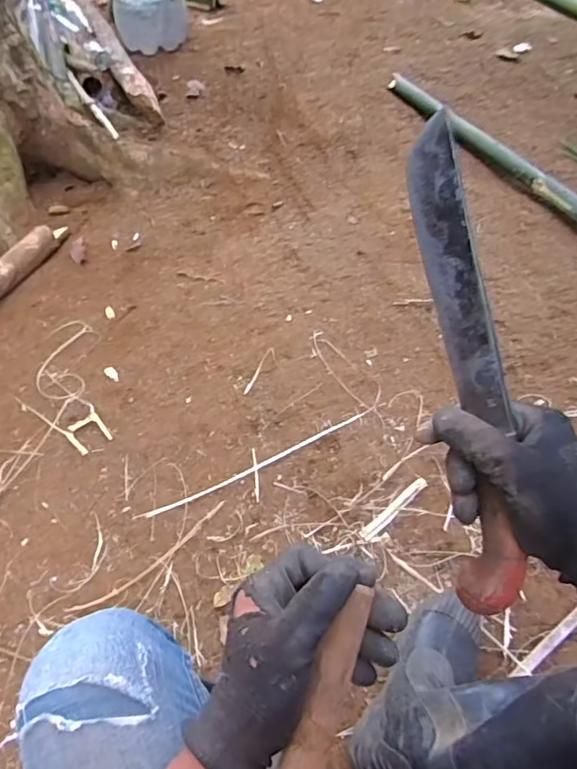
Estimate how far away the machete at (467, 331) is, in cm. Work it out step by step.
Edge pixels: (435, 113), (499, 613)
Actual size ≈ 35.5 cm
Apparent size = √((499 − 435)² + (613 − 113)²) = 504 px
Focal length ≈ 550 px
Depth = focal length × actual size / apparent size = 550 × 35.5 / 504 = 38.7 cm
